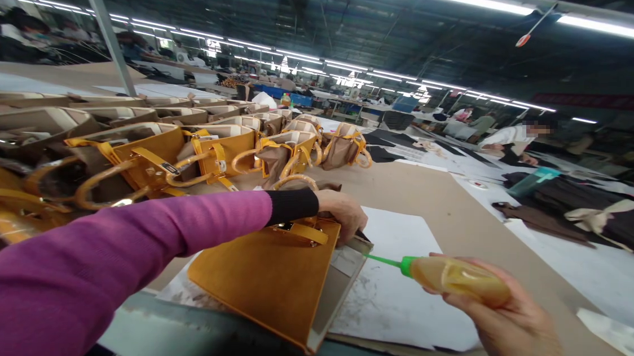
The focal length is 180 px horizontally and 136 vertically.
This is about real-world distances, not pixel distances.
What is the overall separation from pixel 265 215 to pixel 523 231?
0.92 m

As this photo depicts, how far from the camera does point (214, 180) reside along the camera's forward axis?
51.0cm

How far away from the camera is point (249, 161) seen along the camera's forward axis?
23.06 inches

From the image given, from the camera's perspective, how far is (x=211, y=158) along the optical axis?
43.8cm

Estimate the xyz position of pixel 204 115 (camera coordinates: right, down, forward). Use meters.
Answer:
(-0.391, -0.288, 0.584)

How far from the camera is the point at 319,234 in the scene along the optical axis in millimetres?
262

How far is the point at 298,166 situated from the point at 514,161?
7.609ft

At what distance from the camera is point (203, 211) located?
161 millimetres

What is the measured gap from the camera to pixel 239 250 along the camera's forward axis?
0.27m

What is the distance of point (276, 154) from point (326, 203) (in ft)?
0.88

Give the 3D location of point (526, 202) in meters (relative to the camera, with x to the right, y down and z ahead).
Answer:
(1.154, 0.178, 0.983)

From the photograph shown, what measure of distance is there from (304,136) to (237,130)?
21.6 centimetres

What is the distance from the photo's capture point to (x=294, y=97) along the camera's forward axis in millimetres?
3750

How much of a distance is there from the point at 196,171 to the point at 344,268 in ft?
1.51

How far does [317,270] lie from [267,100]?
156.9 centimetres

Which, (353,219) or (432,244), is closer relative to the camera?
(353,219)

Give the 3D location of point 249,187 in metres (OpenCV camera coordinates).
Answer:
(-0.205, 0.038, 0.535)

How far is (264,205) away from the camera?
0.19m

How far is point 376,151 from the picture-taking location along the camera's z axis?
3.406 feet
